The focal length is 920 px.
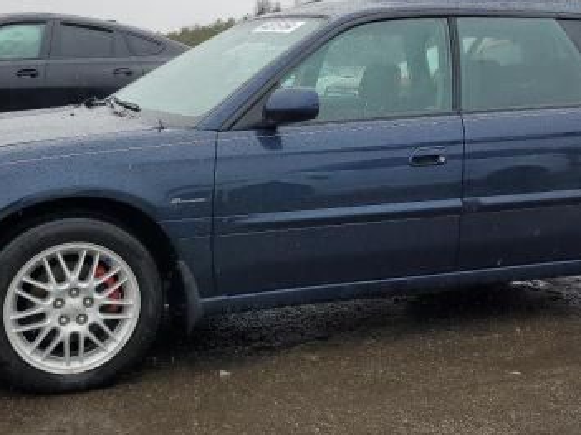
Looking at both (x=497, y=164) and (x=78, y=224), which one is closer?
(x=78, y=224)

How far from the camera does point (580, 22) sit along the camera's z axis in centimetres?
470

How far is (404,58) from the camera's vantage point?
13.9ft

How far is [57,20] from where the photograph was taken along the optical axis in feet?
28.8

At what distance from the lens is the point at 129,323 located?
12.1 feet

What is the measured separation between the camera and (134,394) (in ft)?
11.9

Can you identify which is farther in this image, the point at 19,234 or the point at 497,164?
the point at 497,164

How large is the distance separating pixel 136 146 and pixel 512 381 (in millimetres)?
1817

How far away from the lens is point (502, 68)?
4.41 meters

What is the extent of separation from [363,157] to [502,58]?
100 centimetres

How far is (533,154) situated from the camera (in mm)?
4296

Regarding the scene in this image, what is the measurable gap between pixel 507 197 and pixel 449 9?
946 millimetres

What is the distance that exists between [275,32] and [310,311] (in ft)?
4.74

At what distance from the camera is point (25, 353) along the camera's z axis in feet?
11.6

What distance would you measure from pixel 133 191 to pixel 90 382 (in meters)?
0.77

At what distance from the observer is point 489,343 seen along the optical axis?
14.2 feet

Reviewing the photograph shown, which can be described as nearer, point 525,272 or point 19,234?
point 19,234

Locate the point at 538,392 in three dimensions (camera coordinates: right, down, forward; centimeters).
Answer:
(99, 70, 371)

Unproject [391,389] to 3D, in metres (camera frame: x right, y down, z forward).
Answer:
(0.41, 0.69, 3.73)

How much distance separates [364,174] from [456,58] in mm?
811

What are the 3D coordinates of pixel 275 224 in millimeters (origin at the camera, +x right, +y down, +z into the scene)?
(-62, 27, 3796)
